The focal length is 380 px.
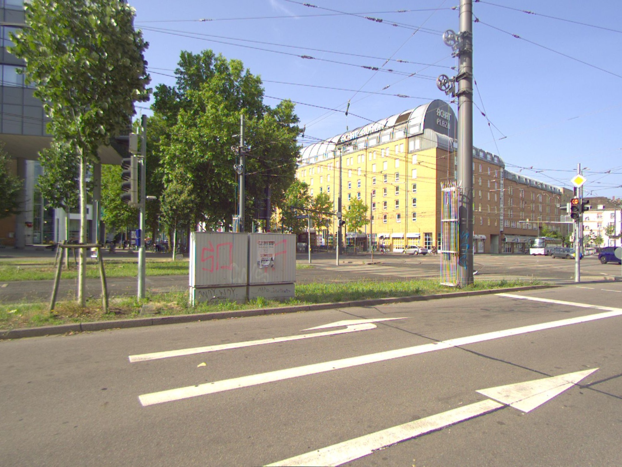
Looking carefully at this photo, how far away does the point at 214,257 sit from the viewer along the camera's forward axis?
25.6 ft

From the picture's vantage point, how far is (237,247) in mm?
8049

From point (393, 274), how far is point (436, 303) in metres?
9.33

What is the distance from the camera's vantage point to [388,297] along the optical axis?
8.89 meters

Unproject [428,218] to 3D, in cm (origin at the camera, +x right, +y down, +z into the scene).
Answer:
(2224, -283, 7365)

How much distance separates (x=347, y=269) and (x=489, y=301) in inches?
439

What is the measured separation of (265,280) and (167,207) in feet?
83.8

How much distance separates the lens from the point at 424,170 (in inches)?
2938

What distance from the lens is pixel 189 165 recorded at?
38024 mm

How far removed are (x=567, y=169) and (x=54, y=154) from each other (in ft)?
72.5

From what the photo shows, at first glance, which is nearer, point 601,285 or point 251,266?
point 251,266

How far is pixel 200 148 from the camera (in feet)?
110

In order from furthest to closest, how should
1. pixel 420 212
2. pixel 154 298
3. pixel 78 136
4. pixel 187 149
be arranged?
pixel 420 212
pixel 187 149
pixel 154 298
pixel 78 136

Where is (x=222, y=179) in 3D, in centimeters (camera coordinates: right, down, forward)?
(-848, -490, 3618)

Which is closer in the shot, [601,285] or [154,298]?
[154,298]

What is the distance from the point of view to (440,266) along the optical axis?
11.8 m

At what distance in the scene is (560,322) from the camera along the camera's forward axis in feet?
22.9

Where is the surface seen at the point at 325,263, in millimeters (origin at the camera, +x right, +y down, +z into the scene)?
(883, 1849, 24407)

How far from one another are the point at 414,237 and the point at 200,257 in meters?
72.6

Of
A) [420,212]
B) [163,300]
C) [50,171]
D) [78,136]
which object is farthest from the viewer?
[420,212]

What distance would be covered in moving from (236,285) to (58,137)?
161 inches

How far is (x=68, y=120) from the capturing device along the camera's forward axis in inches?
244

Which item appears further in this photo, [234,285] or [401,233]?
[401,233]
